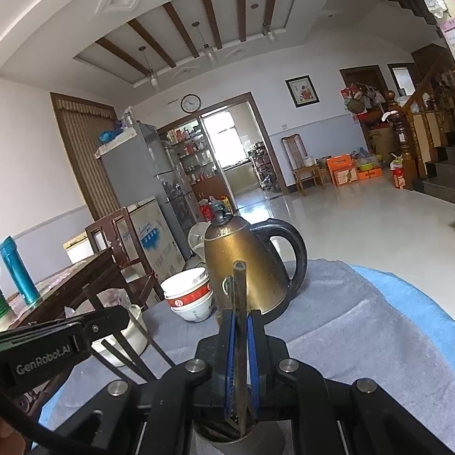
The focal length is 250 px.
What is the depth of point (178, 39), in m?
2.40
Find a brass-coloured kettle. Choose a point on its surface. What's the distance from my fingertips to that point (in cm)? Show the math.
Where the fingertips would meet: at (240, 319), depth ≈ 12.9 cm
Brass-coloured kettle: at (232, 239), depth ≈ 46.6 cm
Forward = object depth − fingertip depth = 46.6 − 12.9 = 33.7 cm
Right of the fingertips ≈ -1.1 cm
Down from the fingertips ≈ -5.6 cm
Distance = √(forward² + right² + down²) = √(33.7² + (-1.1)² + (-5.6)²) = 34.2 cm
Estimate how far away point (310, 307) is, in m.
0.49
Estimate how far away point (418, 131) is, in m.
2.12
